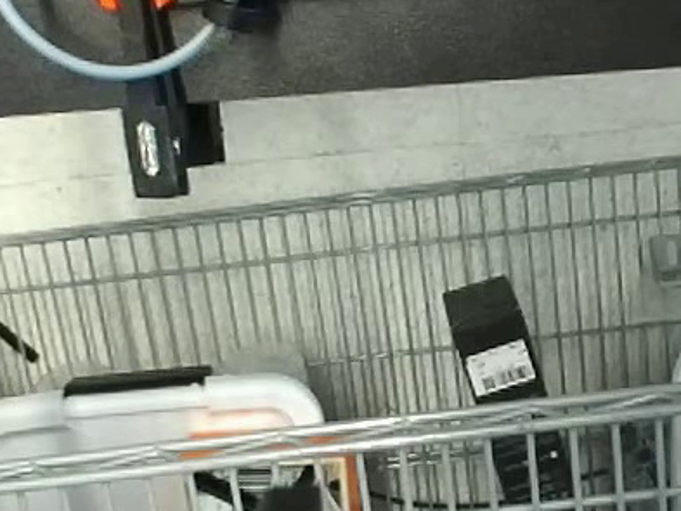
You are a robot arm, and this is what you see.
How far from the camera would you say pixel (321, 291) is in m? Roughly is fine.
Maybe 1.2 metres.

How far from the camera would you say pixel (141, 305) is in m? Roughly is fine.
Maybe 1.3 metres.

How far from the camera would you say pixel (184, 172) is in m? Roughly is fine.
Maybe 0.5 metres.

